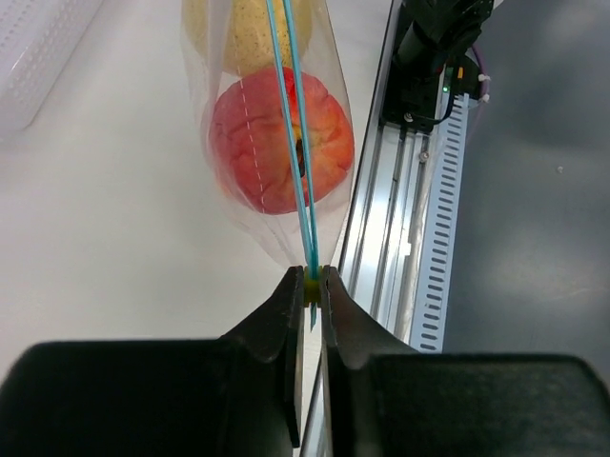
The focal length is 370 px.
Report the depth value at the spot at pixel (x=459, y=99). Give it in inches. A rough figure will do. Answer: Looks like 20 inches.
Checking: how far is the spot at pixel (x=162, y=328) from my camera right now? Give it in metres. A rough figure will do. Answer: Its depth is about 0.37 metres.
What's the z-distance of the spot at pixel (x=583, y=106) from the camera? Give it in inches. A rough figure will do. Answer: 21 inches, roughly.
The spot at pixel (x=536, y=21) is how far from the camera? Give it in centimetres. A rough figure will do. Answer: Maybe 56 centimetres.
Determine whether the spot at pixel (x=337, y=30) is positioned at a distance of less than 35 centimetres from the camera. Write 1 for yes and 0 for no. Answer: 0
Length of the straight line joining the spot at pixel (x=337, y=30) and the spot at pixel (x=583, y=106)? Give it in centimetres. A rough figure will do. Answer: Around 37 centimetres.
